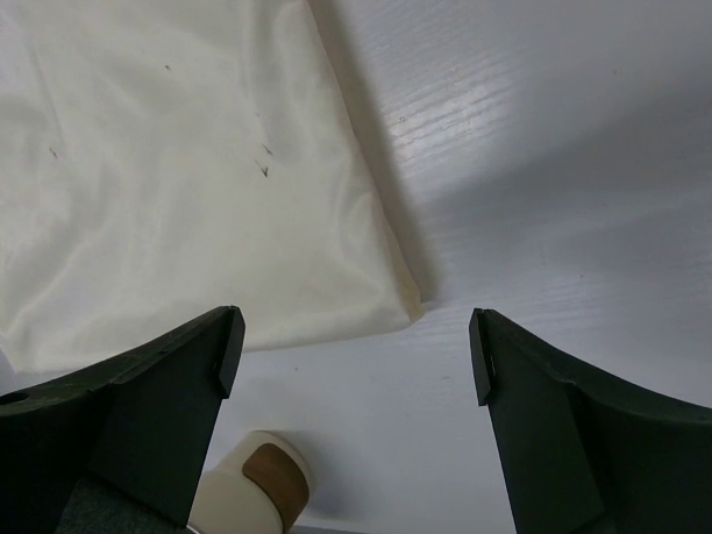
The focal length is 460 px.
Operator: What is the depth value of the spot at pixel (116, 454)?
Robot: 3.3 in
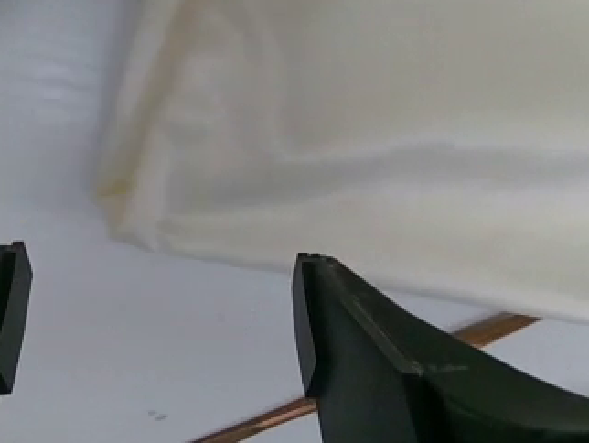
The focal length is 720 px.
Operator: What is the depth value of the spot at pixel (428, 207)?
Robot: 10.4 in
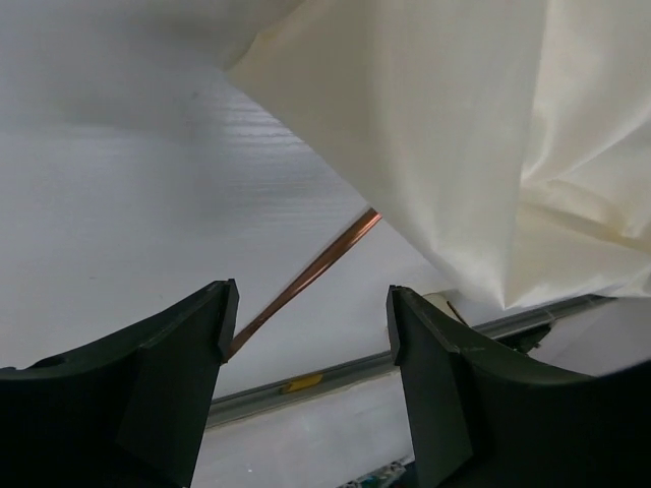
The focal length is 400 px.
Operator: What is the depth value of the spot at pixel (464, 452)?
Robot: 2.8 in
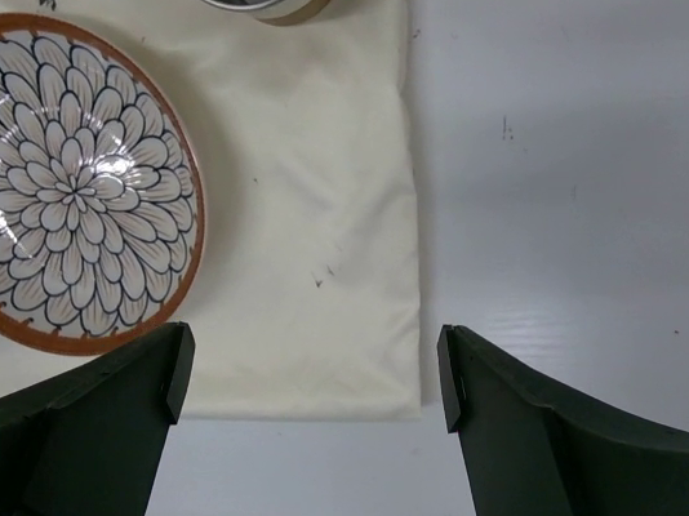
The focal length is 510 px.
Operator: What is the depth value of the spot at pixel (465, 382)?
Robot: 5.1 in
